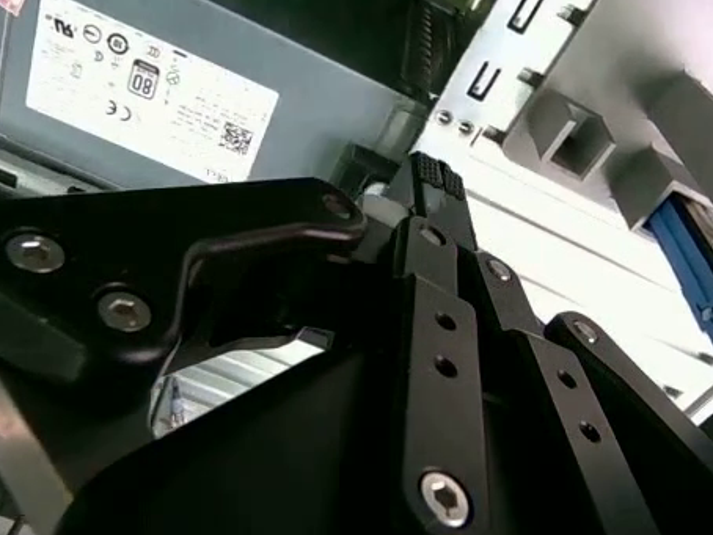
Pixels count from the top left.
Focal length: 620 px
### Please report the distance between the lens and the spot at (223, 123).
20.9 centimetres

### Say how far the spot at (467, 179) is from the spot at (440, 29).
12.2 centimetres

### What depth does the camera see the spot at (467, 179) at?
38.7 centimetres

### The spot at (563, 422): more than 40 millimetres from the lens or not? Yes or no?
Yes

